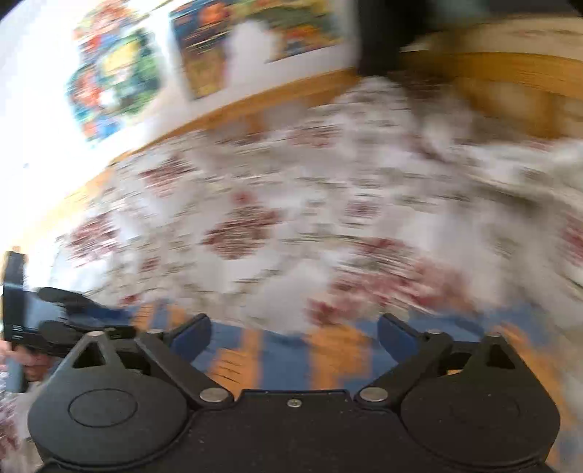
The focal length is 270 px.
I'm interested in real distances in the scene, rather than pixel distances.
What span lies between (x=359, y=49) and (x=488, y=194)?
0.418m

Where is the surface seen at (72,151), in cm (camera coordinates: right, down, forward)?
(-101.2, -45.0, 86.6)

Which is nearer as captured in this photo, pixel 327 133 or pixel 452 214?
pixel 452 214

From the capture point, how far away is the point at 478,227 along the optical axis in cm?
21.2

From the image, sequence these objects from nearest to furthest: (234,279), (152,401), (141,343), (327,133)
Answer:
(152,401)
(141,343)
(234,279)
(327,133)

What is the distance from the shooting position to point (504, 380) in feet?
0.169

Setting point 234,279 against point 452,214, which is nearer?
point 452,214

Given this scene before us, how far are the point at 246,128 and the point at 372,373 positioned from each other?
0.800 m

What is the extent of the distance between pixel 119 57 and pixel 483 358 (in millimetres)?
1191

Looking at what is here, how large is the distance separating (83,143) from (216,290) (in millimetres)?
1088

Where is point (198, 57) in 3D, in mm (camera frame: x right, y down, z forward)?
(-320, -639, 692)

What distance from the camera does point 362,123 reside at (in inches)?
19.16

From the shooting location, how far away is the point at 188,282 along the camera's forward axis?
388 millimetres

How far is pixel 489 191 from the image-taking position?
0.216 metres

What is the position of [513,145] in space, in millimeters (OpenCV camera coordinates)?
(231, -112, 204)

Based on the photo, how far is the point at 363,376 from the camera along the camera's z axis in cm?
17.7

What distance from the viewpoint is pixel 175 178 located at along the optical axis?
0.583 metres

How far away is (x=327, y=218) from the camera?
1.267 ft

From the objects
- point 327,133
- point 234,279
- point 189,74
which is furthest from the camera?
point 189,74

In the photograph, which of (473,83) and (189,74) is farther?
(189,74)

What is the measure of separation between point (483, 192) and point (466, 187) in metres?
0.034

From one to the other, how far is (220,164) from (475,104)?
1.950ft

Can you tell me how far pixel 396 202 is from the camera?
337mm
